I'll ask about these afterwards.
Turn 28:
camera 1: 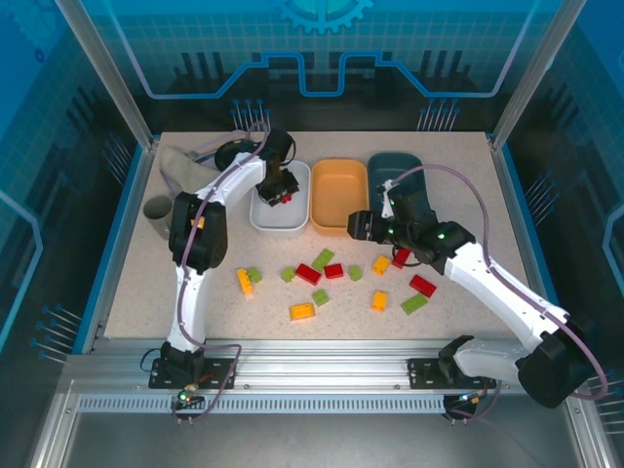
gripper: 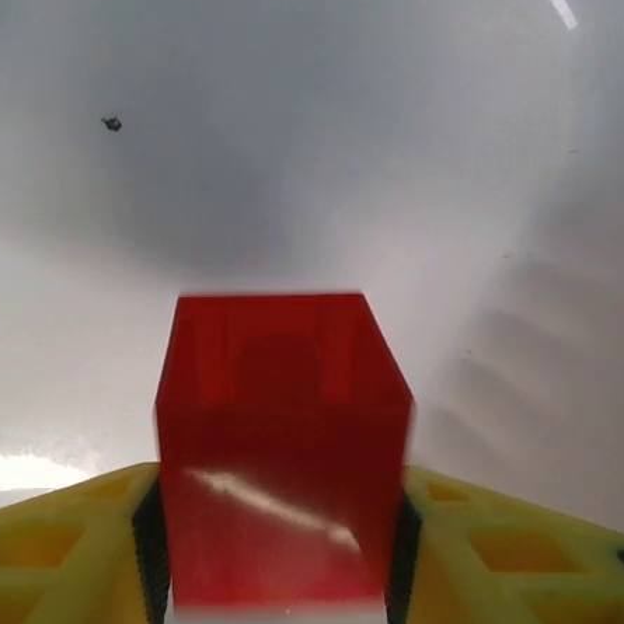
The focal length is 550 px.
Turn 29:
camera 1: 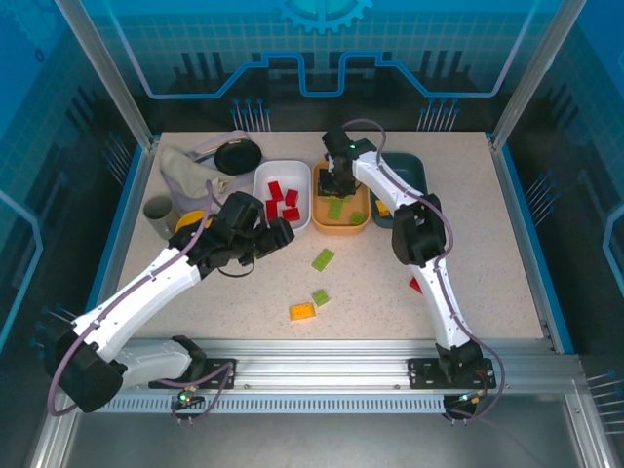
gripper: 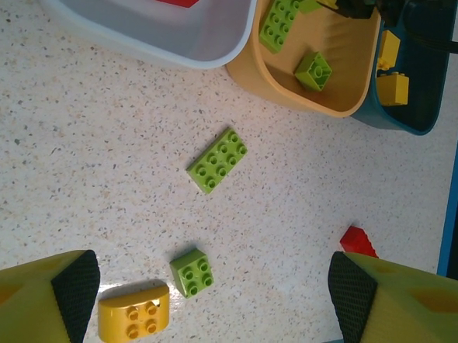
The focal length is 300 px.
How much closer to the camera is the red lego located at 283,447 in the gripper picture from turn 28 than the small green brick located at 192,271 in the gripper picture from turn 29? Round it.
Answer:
8 in
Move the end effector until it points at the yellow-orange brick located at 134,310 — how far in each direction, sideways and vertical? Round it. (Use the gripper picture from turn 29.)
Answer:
left by 3 in / down by 6 in
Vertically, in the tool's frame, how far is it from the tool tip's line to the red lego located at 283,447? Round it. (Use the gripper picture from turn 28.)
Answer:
up by 1 in
